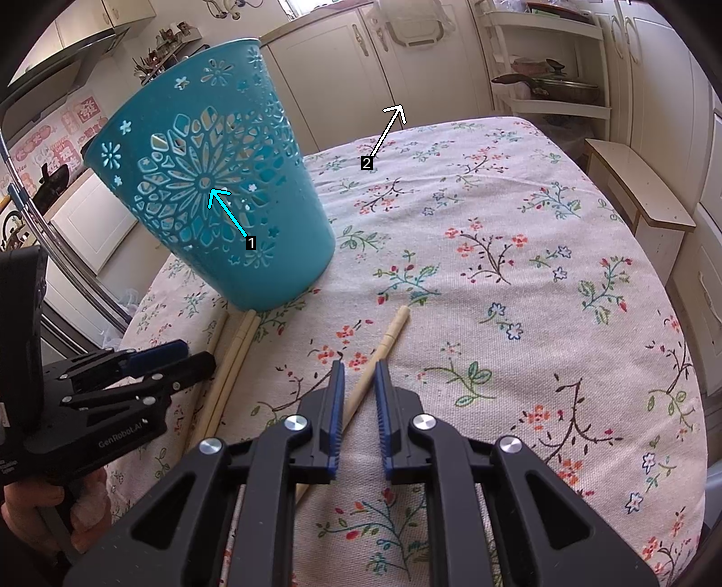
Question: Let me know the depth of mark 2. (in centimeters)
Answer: about 84 centimeters

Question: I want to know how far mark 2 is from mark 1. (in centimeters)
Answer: about 102 centimeters

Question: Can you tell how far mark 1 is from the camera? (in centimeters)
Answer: about 11 centimeters

